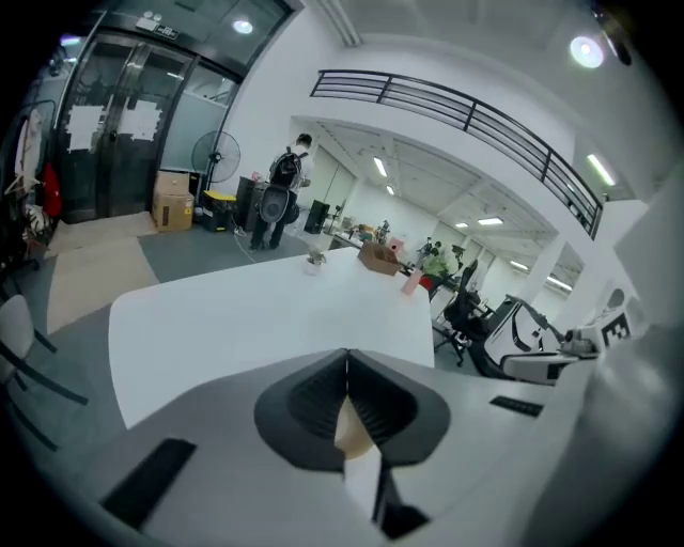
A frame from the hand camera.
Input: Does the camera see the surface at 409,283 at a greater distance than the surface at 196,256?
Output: No.
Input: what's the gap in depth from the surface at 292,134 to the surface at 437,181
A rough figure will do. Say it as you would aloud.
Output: Sixty-four centimetres.
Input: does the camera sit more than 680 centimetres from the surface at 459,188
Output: No.
